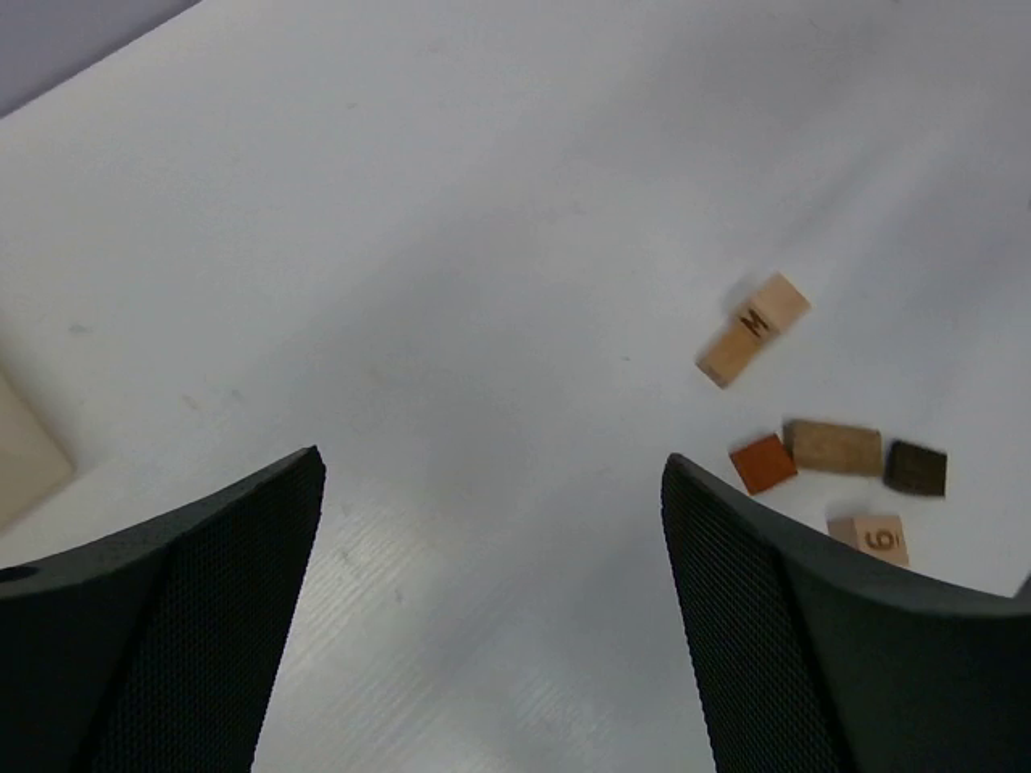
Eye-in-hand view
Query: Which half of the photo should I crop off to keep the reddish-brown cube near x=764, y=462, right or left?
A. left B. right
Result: A
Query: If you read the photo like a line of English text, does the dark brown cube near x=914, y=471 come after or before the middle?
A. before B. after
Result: B
